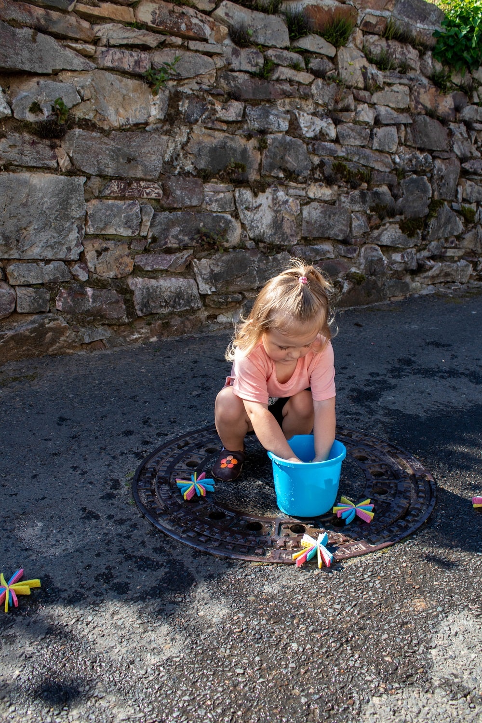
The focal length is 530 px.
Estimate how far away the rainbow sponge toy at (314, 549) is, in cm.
186.8
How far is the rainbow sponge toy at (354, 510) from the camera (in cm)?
206.6
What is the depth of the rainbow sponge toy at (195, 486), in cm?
223.0
